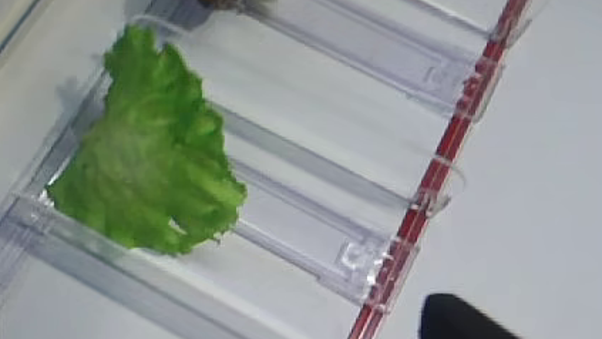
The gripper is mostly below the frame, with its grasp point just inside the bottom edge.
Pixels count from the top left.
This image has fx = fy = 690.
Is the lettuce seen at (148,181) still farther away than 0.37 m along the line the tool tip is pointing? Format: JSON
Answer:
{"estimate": false}
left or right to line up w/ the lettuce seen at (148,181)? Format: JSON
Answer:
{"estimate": "left"}
